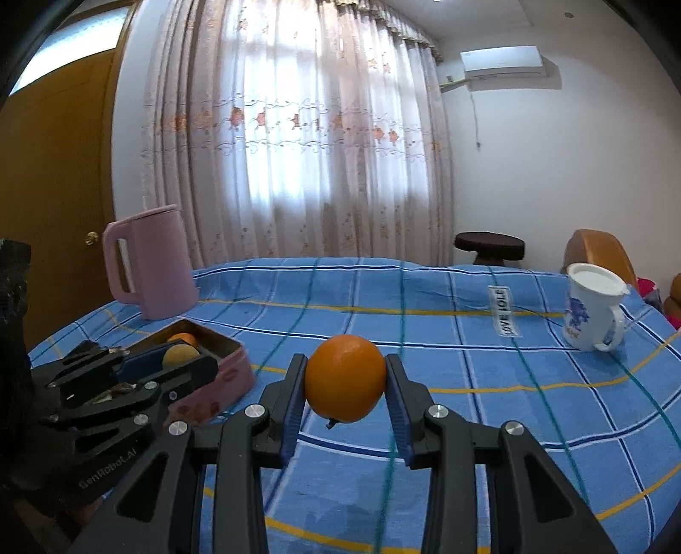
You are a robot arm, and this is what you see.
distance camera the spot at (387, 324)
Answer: 35.7 cm
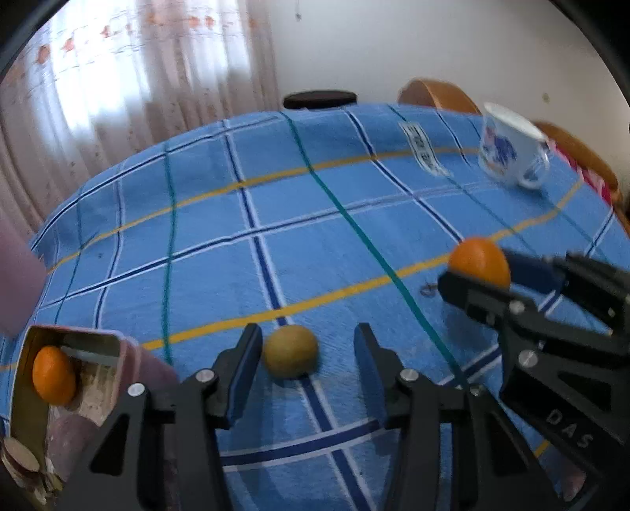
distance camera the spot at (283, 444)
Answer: 9.3 cm
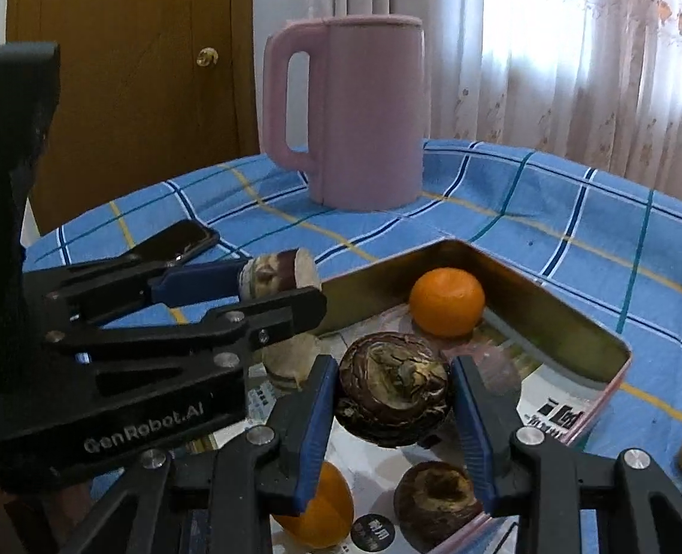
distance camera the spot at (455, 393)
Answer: 10.1 cm
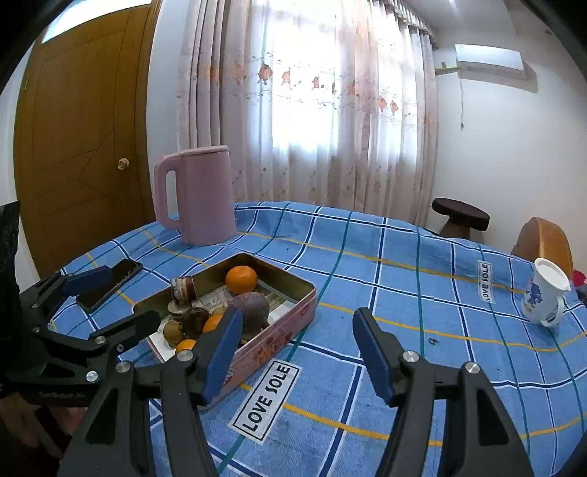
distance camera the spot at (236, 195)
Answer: 110.2 cm
